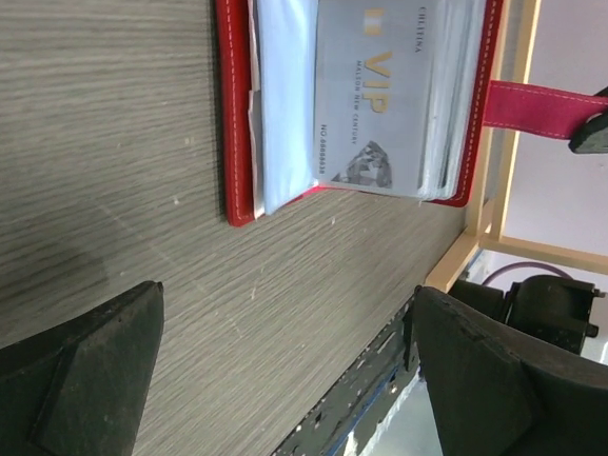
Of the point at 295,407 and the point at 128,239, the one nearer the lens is the point at 128,239.
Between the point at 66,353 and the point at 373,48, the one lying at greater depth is the point at 373,48.
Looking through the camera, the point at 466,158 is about 8.6 inches away.
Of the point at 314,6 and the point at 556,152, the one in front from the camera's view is the point at 314,6.
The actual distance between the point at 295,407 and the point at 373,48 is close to 8.4 inches.
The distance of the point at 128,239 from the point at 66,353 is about 2.9 inches.
